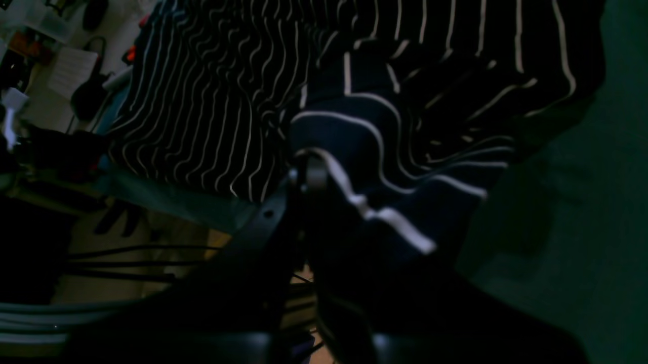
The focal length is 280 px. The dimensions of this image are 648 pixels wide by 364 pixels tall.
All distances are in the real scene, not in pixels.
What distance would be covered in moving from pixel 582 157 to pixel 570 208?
0.125ft

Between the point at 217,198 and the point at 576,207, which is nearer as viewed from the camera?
the point at 576,207

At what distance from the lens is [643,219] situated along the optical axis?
0.174m

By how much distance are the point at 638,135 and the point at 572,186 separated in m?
0.054

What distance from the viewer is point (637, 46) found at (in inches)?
7.76

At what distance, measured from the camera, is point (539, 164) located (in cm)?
20.4

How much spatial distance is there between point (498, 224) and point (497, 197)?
2.0cm

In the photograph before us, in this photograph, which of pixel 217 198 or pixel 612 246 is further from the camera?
pixel 217 198

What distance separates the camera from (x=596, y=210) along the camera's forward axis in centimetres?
18.4

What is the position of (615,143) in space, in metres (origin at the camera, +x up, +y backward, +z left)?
(0.027, -0.189, -0.201)

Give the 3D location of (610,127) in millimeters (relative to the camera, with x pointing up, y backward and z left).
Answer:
(39, -193, -201)

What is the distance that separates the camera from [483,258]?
0.668 feet

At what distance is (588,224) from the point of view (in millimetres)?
184

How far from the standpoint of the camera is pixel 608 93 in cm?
19.7

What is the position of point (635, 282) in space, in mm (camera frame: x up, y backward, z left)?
(-62, -168, -193)

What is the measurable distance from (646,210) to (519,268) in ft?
0.277

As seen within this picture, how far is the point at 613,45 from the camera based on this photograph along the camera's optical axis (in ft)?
0.664

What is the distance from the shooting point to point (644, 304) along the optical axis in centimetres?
16.4

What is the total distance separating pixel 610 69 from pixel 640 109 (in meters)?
0.036

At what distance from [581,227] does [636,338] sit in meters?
0.069
